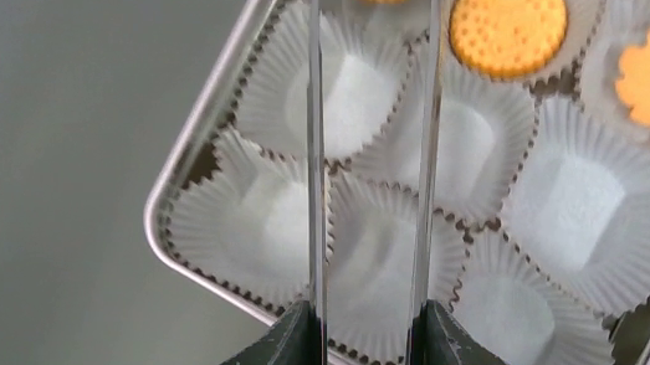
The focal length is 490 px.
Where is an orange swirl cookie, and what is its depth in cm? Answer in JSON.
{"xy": [510, 13], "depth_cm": 20.2}
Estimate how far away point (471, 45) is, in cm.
20.5
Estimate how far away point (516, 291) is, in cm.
20.4
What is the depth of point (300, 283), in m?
0.212
